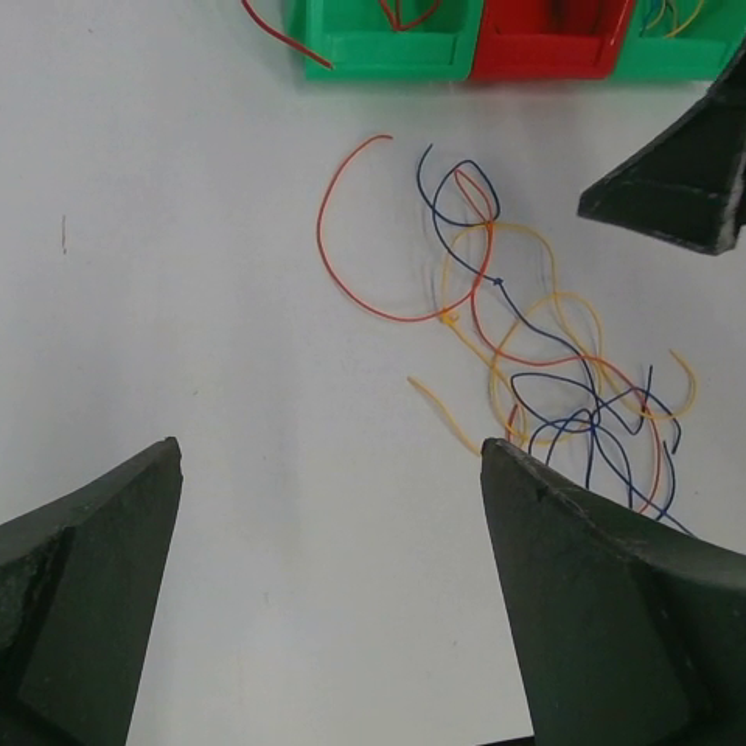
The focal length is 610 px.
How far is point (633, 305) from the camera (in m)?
0.45
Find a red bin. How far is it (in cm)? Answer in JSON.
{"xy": [560, 39], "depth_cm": 43.2}
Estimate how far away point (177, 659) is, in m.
0.33
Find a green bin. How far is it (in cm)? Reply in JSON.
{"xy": [395, 50], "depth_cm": 40.5}
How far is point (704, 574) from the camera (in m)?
0.07
